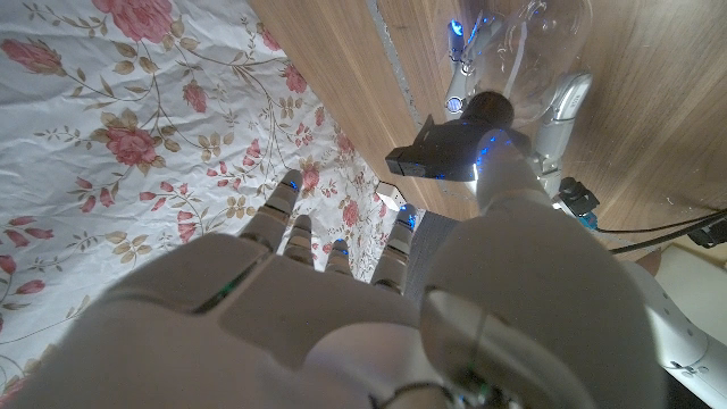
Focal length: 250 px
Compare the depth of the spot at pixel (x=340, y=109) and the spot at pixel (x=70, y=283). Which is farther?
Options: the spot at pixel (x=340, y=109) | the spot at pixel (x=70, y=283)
the spot at pixel (x=340, y=109)
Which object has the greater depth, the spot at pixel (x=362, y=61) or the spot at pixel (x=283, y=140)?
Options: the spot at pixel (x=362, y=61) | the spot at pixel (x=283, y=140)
the spot at pixel (x=283, y=140)
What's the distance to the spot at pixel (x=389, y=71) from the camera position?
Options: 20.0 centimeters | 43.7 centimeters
43.7 centimeters
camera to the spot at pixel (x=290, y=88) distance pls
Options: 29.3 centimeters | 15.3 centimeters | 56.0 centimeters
56.0 centimeters
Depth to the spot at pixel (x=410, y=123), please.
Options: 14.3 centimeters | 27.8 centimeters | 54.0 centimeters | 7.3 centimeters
54.0 centimeters
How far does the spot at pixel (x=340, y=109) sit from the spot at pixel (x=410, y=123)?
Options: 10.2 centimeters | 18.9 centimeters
18.9 centimeters
